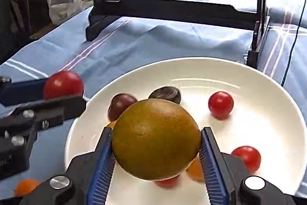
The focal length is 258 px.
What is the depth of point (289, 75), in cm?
35.0
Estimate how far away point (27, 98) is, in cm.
18.0
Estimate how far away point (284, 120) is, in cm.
25.9
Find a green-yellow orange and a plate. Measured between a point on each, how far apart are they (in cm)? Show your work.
Green-yellow orange: at (156, 140), depth ≈ 10.3 cm
Plate: at (274, 119), depth ≈ 27.1 cm
Gap across the image ≈ 13.7 cm
Depth gap = 27.1 − 10.3 = 16.8 cm
Total distance = √(gap across the image² + depth gap²) = √(13.7² + 16.8²) = 21.7 cm
